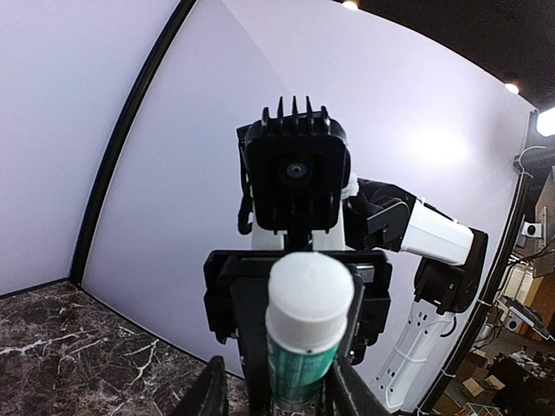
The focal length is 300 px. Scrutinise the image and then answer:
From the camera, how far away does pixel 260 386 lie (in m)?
0.096

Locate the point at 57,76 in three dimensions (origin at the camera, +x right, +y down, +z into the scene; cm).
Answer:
(-41.5, -25.9, 43.8)

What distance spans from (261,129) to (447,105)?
0.701 metres

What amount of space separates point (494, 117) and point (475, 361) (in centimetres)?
336.2

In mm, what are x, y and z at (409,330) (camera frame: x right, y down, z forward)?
(215, 187, 399)

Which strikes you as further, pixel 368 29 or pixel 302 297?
pixel 368 29

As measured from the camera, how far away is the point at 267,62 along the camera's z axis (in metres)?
0.662

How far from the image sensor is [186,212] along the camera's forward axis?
0.687 m

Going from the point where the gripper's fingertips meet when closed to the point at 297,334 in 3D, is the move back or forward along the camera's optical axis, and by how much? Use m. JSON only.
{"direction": "back", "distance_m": 0.037}

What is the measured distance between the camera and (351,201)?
0.777 ft

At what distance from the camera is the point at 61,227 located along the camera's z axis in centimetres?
61.1

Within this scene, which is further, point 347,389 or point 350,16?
point 350,16

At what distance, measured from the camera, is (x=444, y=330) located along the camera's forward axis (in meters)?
0.380

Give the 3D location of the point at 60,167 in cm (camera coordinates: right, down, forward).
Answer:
(-46.9, -9.3, 54.7)

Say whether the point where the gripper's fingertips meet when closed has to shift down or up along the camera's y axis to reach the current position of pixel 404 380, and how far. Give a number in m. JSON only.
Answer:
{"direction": "down", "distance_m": 0.214}

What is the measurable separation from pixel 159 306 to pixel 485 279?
0.827 m

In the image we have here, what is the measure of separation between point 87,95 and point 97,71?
5.9 centimetres

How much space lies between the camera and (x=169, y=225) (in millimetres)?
692

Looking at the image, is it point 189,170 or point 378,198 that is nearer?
point 378,198

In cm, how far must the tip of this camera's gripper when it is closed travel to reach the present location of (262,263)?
6.5

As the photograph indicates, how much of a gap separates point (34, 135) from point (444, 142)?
888 mm

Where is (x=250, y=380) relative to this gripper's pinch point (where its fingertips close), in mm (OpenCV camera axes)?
(-10, 10, 6)

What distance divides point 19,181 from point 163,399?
19.52 inches

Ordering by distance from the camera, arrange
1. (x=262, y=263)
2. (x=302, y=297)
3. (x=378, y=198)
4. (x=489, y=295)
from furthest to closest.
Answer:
(x=489, y=295) → (x=378, y=198) → (x=262, y=263) → (x=302, y=297)

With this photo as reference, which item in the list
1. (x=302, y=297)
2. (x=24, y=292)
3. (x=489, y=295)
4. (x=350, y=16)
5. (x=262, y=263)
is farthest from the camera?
(x=350, y=16)

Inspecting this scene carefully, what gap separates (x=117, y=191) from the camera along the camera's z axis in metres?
0.712

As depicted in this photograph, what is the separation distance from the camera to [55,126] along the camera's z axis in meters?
0.488
